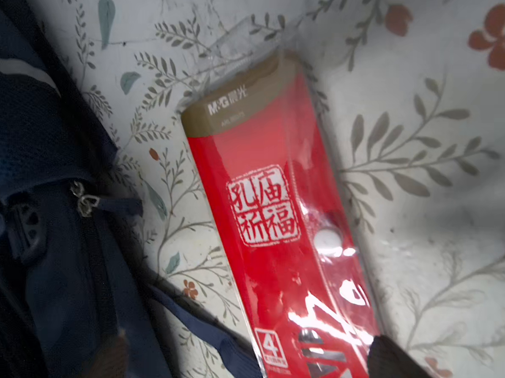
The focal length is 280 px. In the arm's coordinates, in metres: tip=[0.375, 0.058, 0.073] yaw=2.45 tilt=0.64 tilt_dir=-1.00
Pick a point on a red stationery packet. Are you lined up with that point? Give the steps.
Red stationery packet: pixel (280, 227)
Going straight down, the gripper lands at: (313, 271)
Offset right in the image ≈ -0.019 m
Offset up in the image ≈ 0.017 m
Image right, in the arm's axes = (cos(yaw), sin(yaw)) = (cos(2.45), sin(2.45)) = (-0.770, 0.638)
Image up, in the arm's axes = (-sin(yaw), cos(yaw)) = (-0.638, -0.770)
Move = offset right × image right + offset up × image up = -0.019 × (-0.770, 0.638) + 0.017 × (-0.638, -0.770) = (0.004, -0.025) m
Goal = tip + move = (0.375, 0.058) + (0.004, -0.025) = (0.379, 0.033) m
Distance to move = √(0.004² + (-0.025)²) = 0.025 m
Lined up (within 0.02 m)? 0.025 ≥ 0.02, so no
